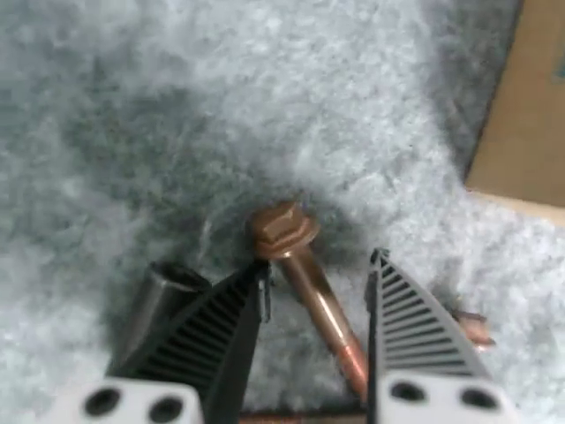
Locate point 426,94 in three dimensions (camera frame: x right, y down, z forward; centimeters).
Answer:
(4.5, -3.7, 12.4)

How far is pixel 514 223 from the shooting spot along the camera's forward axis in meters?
0.14

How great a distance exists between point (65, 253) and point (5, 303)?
0.02m

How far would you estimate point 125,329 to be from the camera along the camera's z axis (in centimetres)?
10.2

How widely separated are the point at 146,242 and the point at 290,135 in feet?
0.16

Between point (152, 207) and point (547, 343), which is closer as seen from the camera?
point (152, 207)

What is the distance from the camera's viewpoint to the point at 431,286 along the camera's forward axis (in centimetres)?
13.5

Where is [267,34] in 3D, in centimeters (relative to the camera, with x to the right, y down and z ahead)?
(-0.4, -4.8, 10.8)

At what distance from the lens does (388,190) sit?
0.12 m

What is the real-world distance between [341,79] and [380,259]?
0.05 meters

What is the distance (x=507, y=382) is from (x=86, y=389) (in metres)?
0.15

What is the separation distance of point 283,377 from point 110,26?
4.33 inches

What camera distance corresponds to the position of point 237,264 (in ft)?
0.38

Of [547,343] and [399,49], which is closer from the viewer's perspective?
[399,49]

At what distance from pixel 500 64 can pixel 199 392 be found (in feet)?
0.43

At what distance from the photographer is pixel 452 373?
81 millimetres

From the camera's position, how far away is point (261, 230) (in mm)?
109

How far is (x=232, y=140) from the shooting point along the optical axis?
11.0 cm

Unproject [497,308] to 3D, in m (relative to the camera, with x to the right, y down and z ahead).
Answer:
(0.077, 0.034, 0.144)

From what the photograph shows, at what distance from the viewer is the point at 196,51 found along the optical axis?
10.4cm

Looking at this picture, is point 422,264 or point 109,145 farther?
point 422,264
